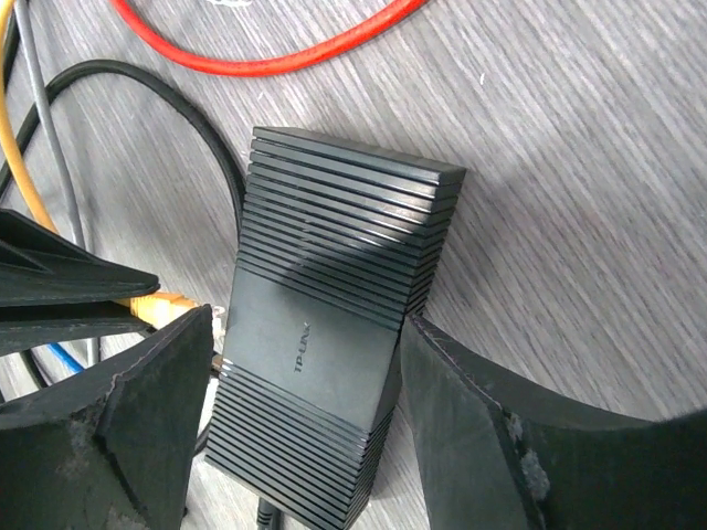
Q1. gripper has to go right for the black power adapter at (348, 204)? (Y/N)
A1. Y.

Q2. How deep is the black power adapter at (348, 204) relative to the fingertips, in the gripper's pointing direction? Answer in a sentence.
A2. Along where the gripper points, the separation between its tips and the black power adapter at (348, 204) is 1.0 in.

